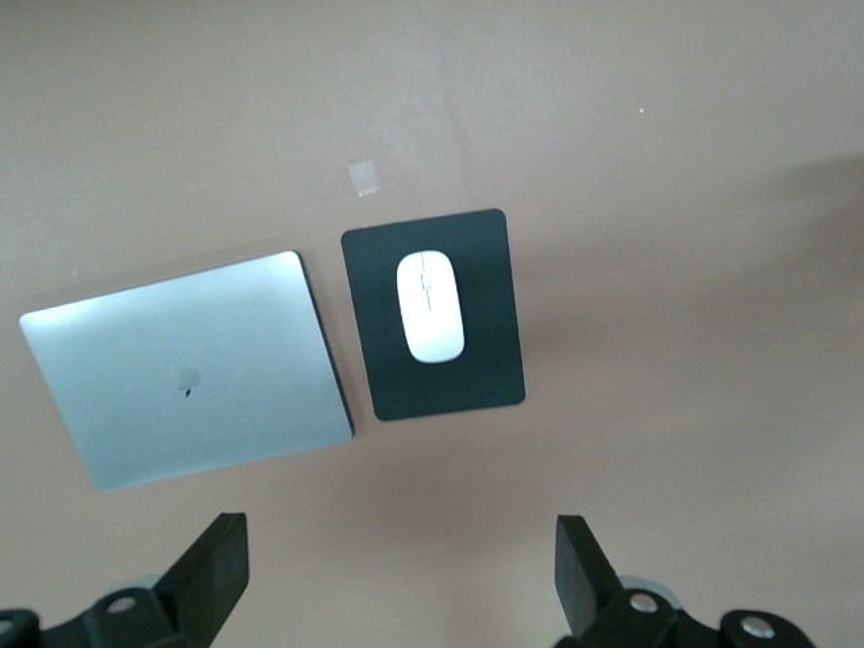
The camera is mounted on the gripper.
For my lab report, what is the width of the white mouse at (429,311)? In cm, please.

5.6 cm

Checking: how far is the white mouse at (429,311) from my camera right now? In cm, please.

51.7 cm

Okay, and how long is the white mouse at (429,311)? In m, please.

0.113 m

